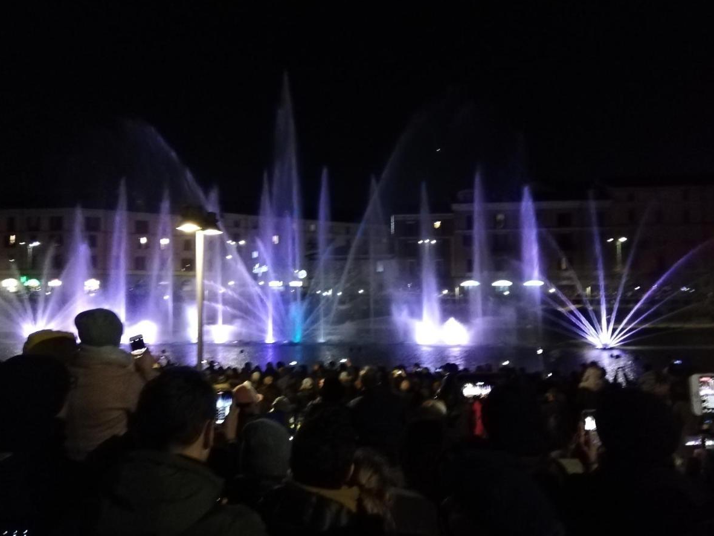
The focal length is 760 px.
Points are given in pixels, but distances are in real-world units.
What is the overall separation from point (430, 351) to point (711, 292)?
29.8m

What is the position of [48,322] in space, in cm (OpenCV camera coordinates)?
(-1719, 306, 4235)

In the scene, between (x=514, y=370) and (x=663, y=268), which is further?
(x=663, y=268)

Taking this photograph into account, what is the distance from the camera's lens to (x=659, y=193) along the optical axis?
217 ft

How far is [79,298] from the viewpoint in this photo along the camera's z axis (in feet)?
174

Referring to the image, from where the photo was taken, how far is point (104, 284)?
234 feet

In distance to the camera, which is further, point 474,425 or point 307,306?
point 307,306

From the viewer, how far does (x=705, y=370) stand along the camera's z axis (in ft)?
58.7

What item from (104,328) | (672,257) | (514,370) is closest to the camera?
(104,328)

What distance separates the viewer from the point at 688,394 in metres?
7.90

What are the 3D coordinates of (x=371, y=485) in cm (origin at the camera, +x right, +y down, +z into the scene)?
(6, 90, 314)

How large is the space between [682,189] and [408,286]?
25.2m

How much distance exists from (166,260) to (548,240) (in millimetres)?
37184

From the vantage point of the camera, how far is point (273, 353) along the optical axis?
2949cm

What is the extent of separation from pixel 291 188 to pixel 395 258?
117 feet

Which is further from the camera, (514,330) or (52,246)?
(52,246)

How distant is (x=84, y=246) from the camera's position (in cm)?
7319

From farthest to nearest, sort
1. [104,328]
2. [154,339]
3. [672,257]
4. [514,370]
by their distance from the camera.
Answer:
[672,257] > [154,339] > [514,370] > [104,328]

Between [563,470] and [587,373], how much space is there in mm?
7621

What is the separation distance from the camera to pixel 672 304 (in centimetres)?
5044

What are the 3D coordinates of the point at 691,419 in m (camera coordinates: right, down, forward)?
(3.07, 1.38, 6.94)

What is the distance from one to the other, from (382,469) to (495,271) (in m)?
64.2

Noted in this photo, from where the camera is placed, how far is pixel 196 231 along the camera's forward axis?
9936 millimetres
